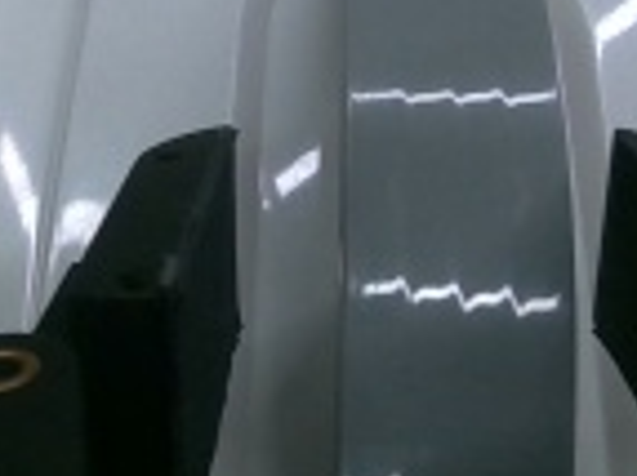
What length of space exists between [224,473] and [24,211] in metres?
0.052

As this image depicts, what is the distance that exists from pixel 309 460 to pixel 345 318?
0.021 metres

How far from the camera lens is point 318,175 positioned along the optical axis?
0.128 meters

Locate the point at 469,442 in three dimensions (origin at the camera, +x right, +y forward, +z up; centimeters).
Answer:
(1.6, 10.3, -2.1)

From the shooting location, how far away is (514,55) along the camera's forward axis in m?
0.109

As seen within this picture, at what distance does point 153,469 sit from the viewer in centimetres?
7.7

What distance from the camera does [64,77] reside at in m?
0.149

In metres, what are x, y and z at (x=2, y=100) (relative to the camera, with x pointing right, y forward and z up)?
(-0.048, 0.146, 0.021)

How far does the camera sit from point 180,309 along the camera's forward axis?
0.244 ft

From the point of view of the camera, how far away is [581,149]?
15.0 centimetres

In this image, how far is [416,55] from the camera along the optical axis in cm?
11.3

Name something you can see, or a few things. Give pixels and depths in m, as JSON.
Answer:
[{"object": "grey handle", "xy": [443, 162], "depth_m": 0.108}]

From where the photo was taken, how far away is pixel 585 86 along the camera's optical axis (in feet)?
0.507

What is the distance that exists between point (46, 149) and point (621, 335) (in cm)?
8.8

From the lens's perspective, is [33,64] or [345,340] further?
[33,64]

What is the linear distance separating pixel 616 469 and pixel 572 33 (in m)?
0.070

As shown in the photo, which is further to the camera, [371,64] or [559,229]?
[371,64]

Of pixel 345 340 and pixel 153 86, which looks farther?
pixel 153 86
